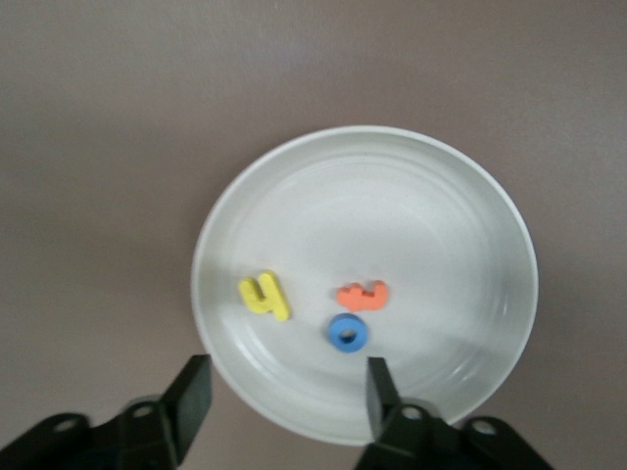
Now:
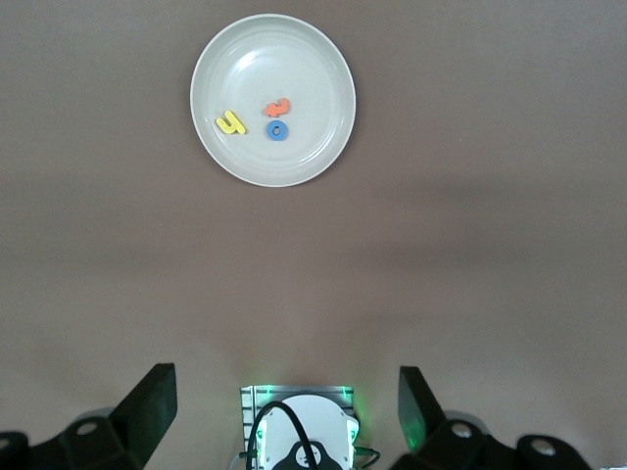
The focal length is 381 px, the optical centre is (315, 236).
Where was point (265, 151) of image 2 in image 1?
[314, 358]
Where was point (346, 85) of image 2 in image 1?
[516, 302]
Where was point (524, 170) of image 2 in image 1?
out of view
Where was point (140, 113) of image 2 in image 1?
[106, 225]
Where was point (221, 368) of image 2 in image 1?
out of view
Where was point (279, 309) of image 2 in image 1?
out of view
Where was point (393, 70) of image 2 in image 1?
[606, 292]
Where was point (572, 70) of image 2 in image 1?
out of view
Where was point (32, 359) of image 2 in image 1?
out of view
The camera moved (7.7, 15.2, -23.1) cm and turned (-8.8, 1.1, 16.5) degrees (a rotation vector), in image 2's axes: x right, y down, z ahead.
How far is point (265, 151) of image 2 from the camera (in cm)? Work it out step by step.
In image 1: (314, 358)
Lens distortion: small
Without the rotation = (314, 358) rotated by (8.8, -1.1, -16.5) degrees = (332, 293)
Parallax in y = 293 - 151 = 142 px
Pixels from centre = 293 - 236 = 57 px
Depth = (focal length × move down - pixels from centre × move ahead) / parallax = (381 × 15.2 - 57 × (-23.1)) / 142 = (5791.2 - (-1316.7)) / 142 = 7107.9 / 142 = 50.1 cm
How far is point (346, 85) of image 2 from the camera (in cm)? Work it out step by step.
In image 1: (516, 302)
Lens distortion: small
Without the rotation = (516, 302) rotated by (8.8, -1.1, -16.5) degrees = (508, 186)
Parallax in x = 508 - 346 = 162 px
Pixels from centre = 508 - 315 = 193 px
Depth = (focal length × move right - pixels from centre × move ahead) / parallax = (381 × 7.7 - 193 × (-23.1)) / 162 = (2933.7 - (-4458.3)) / 162 = 7392 / 162 = 45.6 cm
